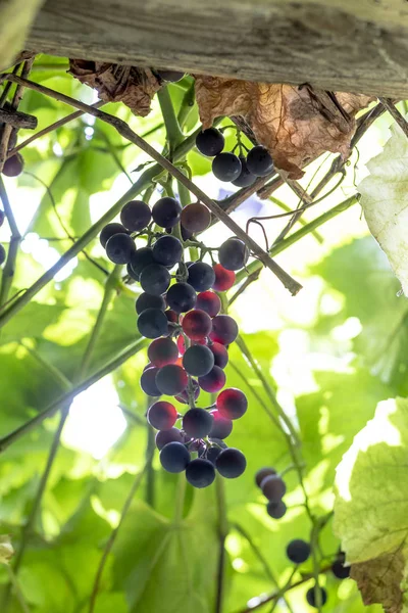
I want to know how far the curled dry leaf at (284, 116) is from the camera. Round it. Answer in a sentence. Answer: I'd say 0.54 m.
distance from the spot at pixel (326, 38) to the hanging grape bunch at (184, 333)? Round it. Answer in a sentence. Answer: They're about 0.21 m apart.
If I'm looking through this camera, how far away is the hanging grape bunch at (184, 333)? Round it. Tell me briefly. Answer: 0.58 m.
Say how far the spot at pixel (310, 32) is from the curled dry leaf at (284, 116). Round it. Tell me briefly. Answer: About 0.12 m.
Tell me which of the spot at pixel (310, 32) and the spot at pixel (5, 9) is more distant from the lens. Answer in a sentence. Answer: The more distant is the spot at pixel (310, 32).
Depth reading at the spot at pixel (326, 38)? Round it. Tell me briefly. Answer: 0.42 m.
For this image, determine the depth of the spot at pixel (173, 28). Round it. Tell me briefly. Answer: Roughly 0.40 m.
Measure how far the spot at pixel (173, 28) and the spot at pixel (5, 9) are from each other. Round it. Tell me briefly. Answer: 0.07 m
